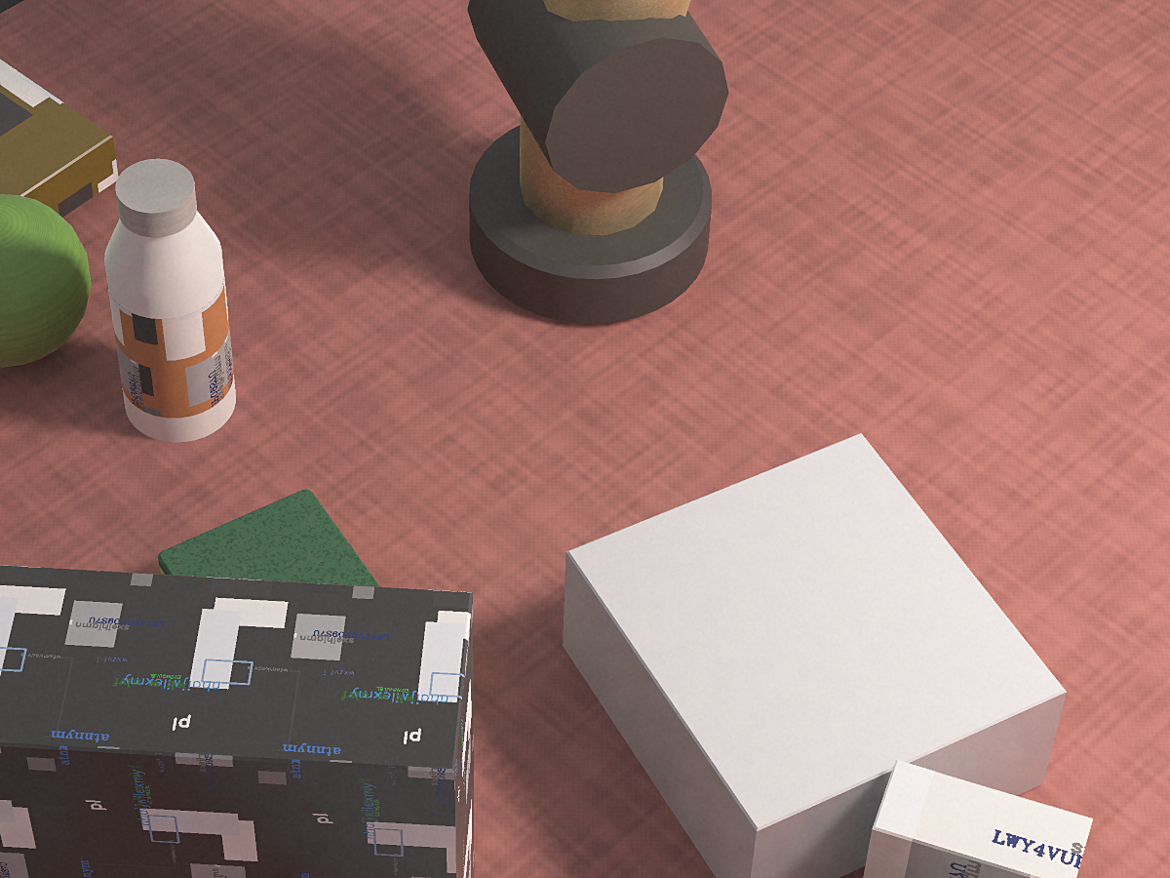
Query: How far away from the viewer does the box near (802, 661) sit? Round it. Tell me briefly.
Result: Maybe 103 cm.
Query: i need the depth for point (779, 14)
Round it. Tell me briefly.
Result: Approximately 136 cm.
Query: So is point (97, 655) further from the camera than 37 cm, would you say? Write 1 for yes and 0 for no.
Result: 1
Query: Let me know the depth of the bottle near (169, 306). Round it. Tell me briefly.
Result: Close to 111 cm.
